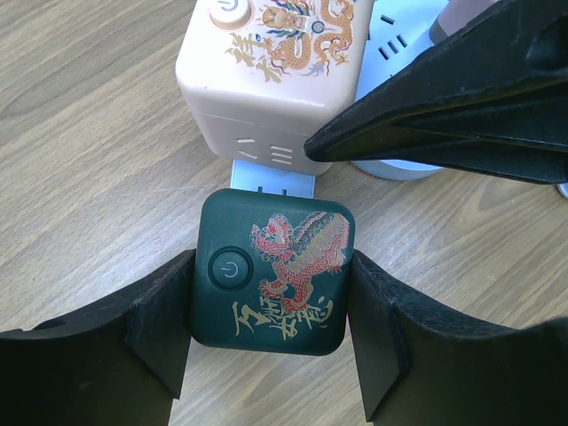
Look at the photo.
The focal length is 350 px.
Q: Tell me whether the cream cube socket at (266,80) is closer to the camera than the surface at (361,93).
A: yes
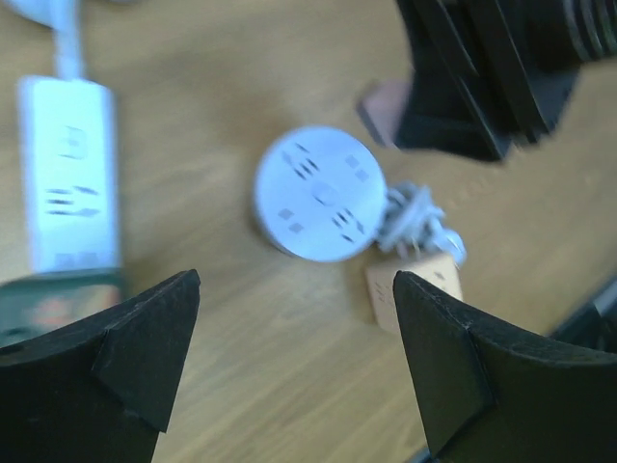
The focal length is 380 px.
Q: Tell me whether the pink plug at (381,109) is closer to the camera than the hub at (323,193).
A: yes
